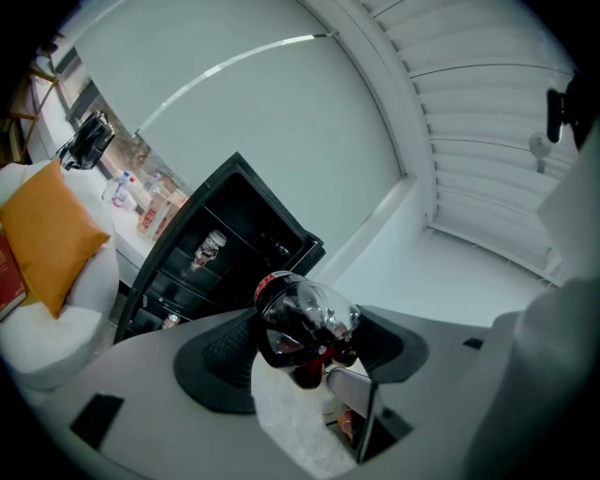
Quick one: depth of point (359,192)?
about 4.1 ft
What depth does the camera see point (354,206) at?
about 4.2 ft
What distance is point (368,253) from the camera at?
about 4.3 ft
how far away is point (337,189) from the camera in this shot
about 3.7 ft
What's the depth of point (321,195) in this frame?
about 3.6 ft
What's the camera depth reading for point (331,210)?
about 3.9 ft
